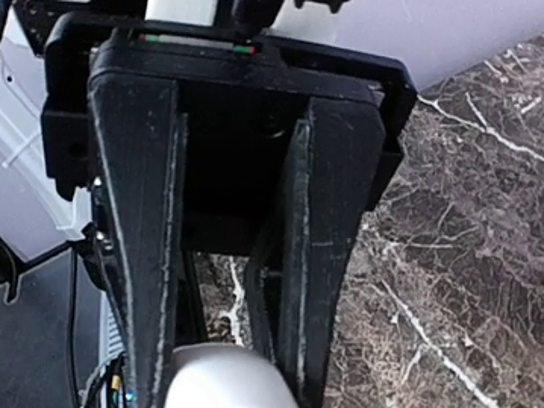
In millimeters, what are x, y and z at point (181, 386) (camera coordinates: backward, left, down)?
(-87, 16, 32)

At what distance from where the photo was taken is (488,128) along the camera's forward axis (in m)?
0.580

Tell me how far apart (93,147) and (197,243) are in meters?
0.055

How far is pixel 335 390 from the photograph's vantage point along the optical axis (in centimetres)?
41.6

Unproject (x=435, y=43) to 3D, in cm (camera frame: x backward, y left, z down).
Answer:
(-69.6, -23.6, -22.9)

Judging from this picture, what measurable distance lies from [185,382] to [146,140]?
0.161ft

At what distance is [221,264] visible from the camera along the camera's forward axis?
582mm

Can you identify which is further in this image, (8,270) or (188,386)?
(8,270)

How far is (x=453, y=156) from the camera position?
1.868 ft

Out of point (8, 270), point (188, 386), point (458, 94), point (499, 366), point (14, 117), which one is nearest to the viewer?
point (188, 386)

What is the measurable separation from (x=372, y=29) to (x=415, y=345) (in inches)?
16.84

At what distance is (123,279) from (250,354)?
0.029m

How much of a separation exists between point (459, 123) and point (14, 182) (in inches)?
23.67

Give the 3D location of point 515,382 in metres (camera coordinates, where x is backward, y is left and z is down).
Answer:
(-0.358, -0.192, 0.137)

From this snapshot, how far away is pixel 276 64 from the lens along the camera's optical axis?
125mm

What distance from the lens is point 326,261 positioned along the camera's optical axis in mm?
106

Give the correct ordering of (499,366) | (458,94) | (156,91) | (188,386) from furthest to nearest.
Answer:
(458,94) > (499,366) > (156,91) > (188,386)

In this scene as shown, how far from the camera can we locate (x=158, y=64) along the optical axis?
0.113m

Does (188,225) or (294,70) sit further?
(188,225)

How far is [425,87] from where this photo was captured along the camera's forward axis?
2.391 feet

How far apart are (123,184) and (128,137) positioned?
0.010 meters

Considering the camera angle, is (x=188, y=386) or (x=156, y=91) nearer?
(x=188, y=386)

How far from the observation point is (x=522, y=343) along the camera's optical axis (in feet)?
1.246
